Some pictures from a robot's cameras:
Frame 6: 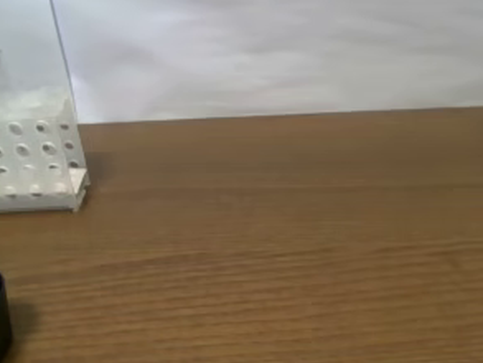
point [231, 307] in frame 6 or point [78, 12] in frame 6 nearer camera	point [231, 307] in frame 6
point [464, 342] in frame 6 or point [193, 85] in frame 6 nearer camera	point [464, 342] in frame 6
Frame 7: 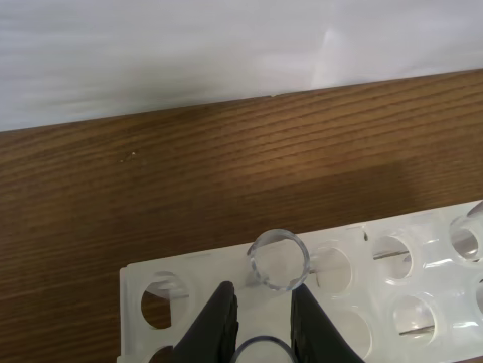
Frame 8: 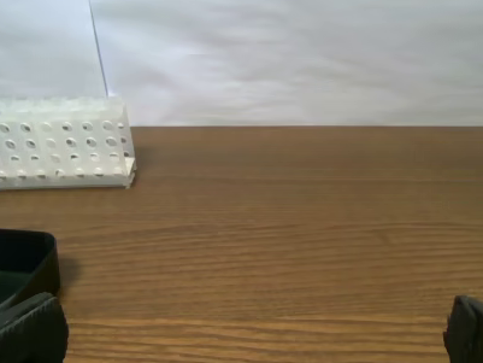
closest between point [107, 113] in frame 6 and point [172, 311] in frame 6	point [172, 311] in frame 6
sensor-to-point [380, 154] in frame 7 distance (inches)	9.7
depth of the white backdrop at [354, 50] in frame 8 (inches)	22.4
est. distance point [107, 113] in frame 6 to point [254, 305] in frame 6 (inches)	14.3
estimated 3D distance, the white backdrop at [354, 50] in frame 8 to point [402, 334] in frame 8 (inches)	16.4
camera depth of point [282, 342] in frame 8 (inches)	11.2
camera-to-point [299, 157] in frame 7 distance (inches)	9.6
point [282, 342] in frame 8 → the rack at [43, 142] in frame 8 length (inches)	13.3
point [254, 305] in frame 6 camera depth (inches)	13.9
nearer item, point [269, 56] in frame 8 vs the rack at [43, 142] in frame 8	rack at [43, 142] in frame 8
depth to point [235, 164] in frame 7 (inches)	9.6
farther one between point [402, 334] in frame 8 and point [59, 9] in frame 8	point [59, 9] in frame 8
